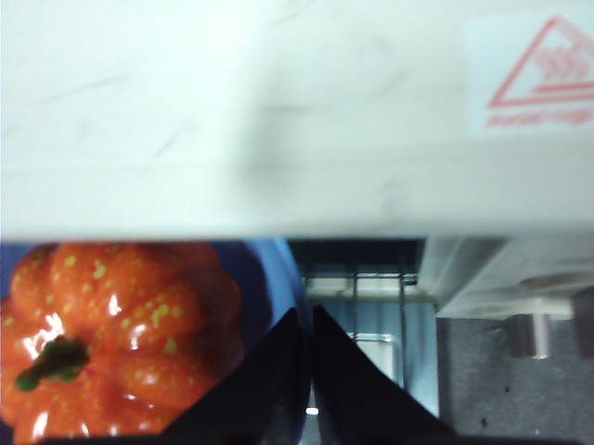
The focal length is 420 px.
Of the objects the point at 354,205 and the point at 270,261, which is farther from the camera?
the point at 270,261

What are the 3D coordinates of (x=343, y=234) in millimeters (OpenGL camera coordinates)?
(6, -2, -66)

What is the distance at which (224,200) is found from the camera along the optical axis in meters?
0.070

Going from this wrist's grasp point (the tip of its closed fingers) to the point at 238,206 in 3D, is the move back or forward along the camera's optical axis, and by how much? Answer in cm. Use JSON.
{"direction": "back", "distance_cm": 5.4}

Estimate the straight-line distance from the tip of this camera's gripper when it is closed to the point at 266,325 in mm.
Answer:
16

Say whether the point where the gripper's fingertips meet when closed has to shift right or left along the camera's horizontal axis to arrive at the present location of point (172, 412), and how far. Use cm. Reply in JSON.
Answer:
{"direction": "left", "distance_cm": 3.4}

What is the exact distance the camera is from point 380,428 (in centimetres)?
6.7

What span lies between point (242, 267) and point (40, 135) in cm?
7.1

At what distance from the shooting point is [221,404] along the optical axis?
0.074m

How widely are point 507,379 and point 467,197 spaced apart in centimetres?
21.2

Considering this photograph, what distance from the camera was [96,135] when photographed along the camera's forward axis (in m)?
0.080

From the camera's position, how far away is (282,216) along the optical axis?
0.067 metres

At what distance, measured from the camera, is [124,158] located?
7.8cm

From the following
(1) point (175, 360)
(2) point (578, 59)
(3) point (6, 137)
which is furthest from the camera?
(1) point (175, 360)

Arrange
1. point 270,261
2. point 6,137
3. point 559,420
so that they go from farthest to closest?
point 559,420
point 270,261
point 6,137

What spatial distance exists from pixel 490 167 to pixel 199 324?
86mm

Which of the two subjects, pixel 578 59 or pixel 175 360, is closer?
pixel 578 59

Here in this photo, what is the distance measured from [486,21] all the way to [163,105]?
57 millimetres

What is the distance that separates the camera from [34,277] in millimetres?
118

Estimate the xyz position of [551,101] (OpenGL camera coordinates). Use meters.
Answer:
(0.036, 0.017, -0.061)

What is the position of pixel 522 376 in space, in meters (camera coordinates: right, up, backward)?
(0.119, -0.085, -0.230)

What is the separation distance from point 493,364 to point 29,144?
9.45 inches

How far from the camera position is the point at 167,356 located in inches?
4.28

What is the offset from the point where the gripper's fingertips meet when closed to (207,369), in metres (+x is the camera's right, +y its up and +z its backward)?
(-0.027, -0.010, 0.012)

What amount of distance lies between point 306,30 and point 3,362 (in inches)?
4.60

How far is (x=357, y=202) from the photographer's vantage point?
6.4 centimetres

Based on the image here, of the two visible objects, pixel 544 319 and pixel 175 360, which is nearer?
pixel 175 360
